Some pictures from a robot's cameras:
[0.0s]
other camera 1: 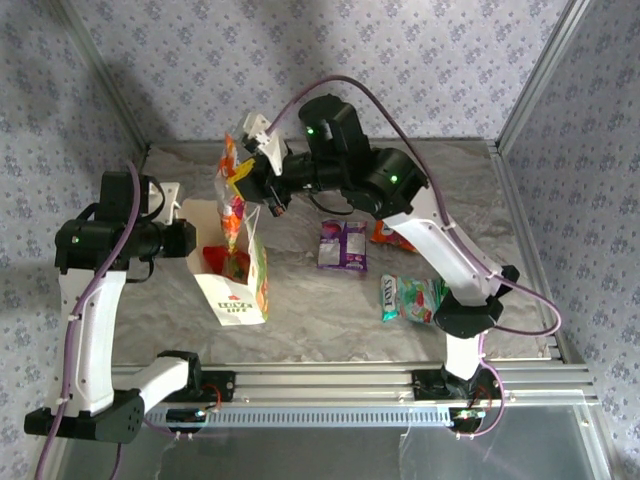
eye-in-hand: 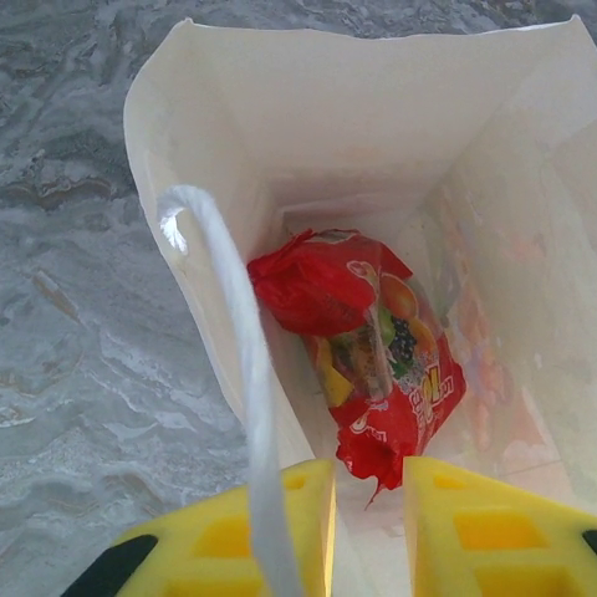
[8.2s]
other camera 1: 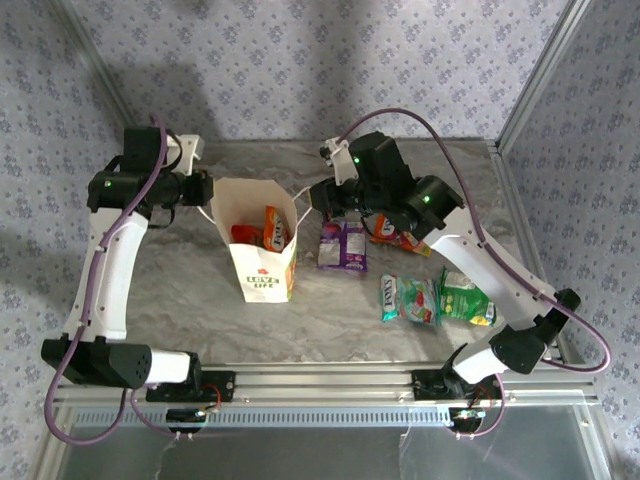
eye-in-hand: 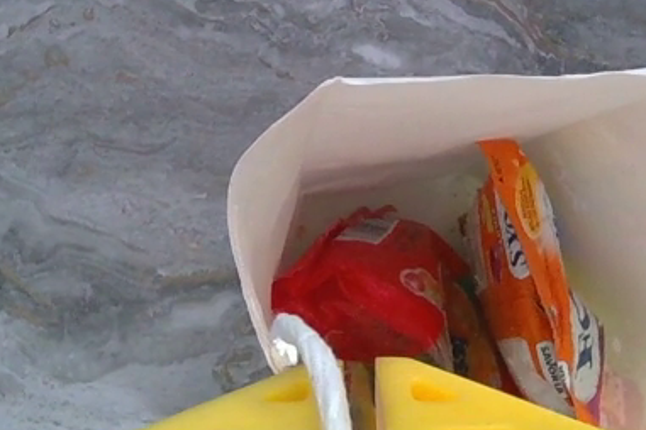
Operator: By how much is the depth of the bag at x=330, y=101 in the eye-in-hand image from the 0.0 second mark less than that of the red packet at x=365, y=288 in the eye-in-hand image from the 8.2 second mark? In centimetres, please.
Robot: 10.1cm.
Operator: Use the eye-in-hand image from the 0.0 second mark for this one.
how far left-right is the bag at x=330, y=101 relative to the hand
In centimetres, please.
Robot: Left 1.4cm.
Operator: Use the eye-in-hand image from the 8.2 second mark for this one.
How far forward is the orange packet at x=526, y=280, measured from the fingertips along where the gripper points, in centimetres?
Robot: 15.1cm.
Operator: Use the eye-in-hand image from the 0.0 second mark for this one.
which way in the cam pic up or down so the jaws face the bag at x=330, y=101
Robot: Up.
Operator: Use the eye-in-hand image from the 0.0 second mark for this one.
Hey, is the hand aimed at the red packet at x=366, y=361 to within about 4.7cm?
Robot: No.
